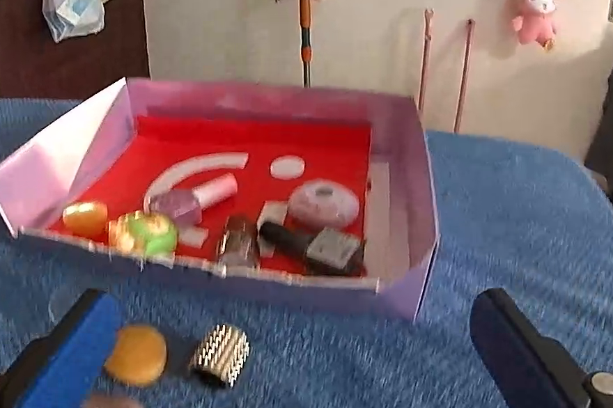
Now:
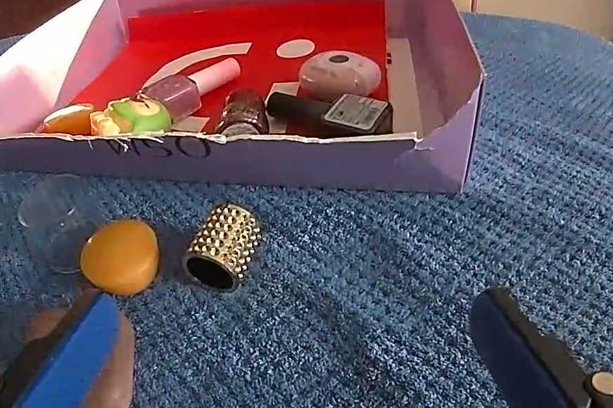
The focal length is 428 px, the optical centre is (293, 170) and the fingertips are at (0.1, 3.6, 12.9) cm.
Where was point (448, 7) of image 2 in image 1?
[424, 155]
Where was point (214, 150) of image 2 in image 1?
[215, 279]
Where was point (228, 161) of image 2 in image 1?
[225, 285]
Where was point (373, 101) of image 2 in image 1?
[349, 237]
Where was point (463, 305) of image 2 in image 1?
out of view
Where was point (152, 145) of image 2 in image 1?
[163, 267]
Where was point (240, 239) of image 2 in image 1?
[233, 355]
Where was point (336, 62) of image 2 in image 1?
[321, 196]
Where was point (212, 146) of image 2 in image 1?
[214, 277]
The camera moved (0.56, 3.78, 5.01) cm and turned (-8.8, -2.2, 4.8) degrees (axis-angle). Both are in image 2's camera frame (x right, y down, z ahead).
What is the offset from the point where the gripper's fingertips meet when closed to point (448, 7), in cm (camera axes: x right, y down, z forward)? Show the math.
In image 1: (424, 155)
Lens distortion: too large to triangulate
Depth by eye ≈ 25.0 cm
Right of the camera ≈ 10.0 cm
Down from the camera ≈ -10.5 cm
Offset = (right, down, depth) - fingertips = (10.0, -10.5, 25.0) - (0.1, 3.6, 12.9) = (9.9, -14.1, 12.1) cm
Is that point where the fingertips would close? no
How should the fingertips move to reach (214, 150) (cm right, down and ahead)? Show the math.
In image 1: (215, 279)
Lens distortion: small
Without the rotation = (215, 279) rotated by (8.8, 2.2, -4.8) degrees = (240, 216)
Shift in y = 216 - 150 = 66 px
Pixels from centre = 216 - 170 = 46 px
Depth = (focal length · move down - pixels from centre · move ahead) / shift = (428 · 3.78 - 46 · 5.01) / 66 = (1617.84 - 230.46) / 66 = 1387.38 / 66 = 21.0 cm
Right of the camera = (x - centre x) · depth / focal length = (214 - 293) · 21.0 / 428 = -3.9 cm
Down from the camera = (y - centre y) · depth / focal length = (150 - 170) · 21.0 / 428 = -1.0 cm
Offset = (right, down, depth) - fingertips = (-3.9, -1.0, 21.0) - (0.1, 3.6, 12.9) = (-4.0, -4.6, 8.1) cm
Is that point where the fingertips would close? no
